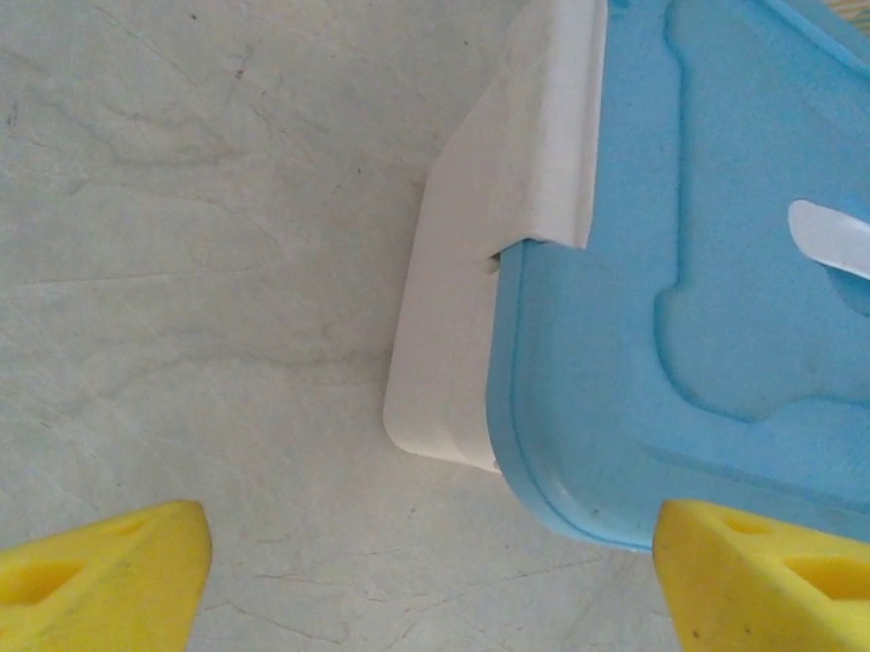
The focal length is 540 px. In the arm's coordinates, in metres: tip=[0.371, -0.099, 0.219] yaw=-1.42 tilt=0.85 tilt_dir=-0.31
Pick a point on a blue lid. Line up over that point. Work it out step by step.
Blue lid: at (681, 359)
Going straight down, the gripper lands at: (250, 499)
Gap right in the picture ≈ 0.088 m
Gap up in the picture ≈ 0.041 m
Picture right, in the arm's axes = (cos(yaw), sin(yaw)) = (cos(-1.42), sin(-1.42)) = (0.150, -0.989)
Picture up, in the arm's axes = (-sin(yaw), cos(yaw)) = (0.989, 0.150)
Move = gap right × picture right + gap up × picture up = 0.088 × (0.150, -0.989) + 0.041 × (0.989, 0.150) = (0.054, -0.081) m
Goal = tip + move = (0.371, -0.099) + (0.054, -0.081) = (0.425, -0.180) m
Length of the move = √(0.054² + (-0.081)²) = 0.097 m
Lined up to begin with (within 0.02 m)? 0.097 ≥ 0.02, so no
